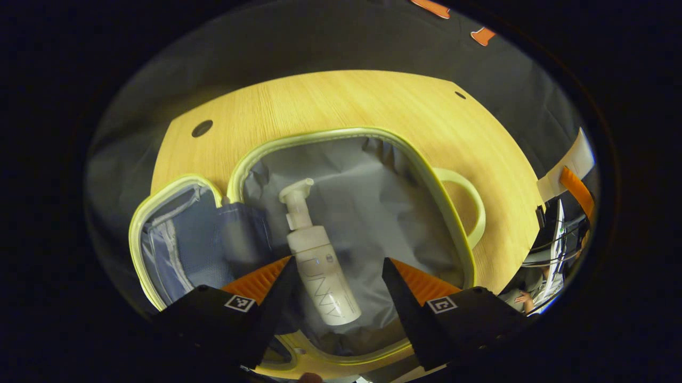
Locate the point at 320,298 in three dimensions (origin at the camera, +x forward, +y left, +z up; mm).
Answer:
(143, 21, -119)

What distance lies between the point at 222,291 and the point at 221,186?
228mm

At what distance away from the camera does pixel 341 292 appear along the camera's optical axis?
14.7 centimetres

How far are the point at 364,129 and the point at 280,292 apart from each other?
0.767 ft

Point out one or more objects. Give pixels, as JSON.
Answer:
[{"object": "pump bottle", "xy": [319, 266]}, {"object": "suitcase", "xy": [447, 212]}, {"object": "worktop", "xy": [341, 101]}]

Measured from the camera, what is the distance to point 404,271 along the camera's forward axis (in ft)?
0.387

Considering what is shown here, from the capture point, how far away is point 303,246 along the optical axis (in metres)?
0.162

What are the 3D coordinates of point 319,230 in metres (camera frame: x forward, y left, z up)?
(0.172, 0.022, -0.041)

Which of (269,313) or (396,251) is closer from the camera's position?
(269,313)

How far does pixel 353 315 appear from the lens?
13.8 cm

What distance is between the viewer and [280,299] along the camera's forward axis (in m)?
0.096

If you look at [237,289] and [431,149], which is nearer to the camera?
[237,289]

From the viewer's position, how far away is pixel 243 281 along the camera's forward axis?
0.315 feet

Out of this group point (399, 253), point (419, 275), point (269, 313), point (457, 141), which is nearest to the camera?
point (269, 313)

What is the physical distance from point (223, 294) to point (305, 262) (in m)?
0.096

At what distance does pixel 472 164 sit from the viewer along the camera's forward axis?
0.287 metres

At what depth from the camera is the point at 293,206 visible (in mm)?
182

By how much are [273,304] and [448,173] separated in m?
0.320
